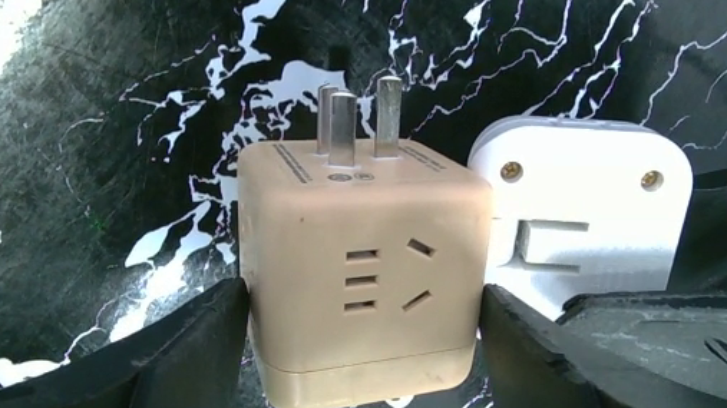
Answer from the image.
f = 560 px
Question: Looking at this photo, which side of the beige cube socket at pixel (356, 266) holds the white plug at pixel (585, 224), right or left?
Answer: right

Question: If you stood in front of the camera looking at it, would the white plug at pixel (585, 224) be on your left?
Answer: yes

